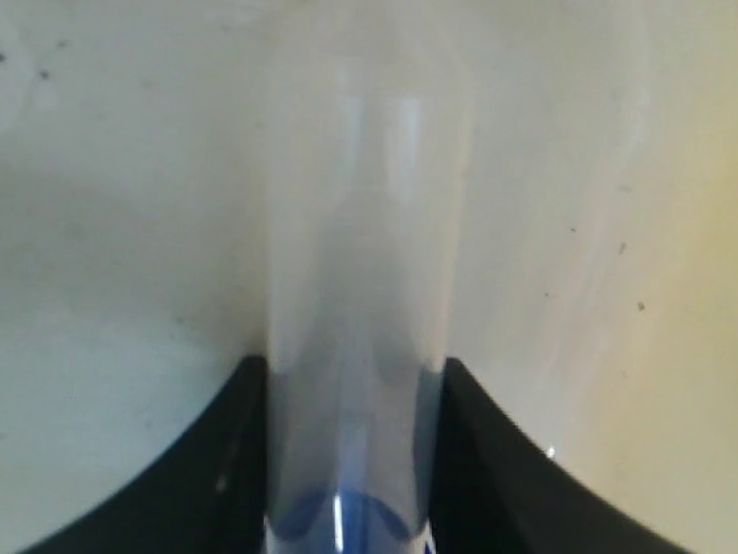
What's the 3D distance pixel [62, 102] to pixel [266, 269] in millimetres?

Pixel [62, 102] and pixel [266, 269] sit about 38 millimetres from each other.

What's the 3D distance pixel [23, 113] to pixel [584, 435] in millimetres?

Pixel [23, 113] and pixel [584, 435] sit about 122 millimetres from each other.

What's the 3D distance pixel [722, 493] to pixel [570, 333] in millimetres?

Pixel [722, 493] and pixel [570, 333] sit about 61 millimetres from each other.

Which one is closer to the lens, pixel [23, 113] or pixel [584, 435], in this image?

When pixel [23, 113] and pixel [584, 435] are compared by distance to the camera, the closer is pixel [23, 113].

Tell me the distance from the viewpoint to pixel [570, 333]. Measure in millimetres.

Along the camera's viewing axis, pixel [570, 333] is 127 millimetres out.

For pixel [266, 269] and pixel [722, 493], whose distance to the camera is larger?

Comparing pixel [266, 269] with pixel [722, 493], the object at greater depth is pixel [722, 493].

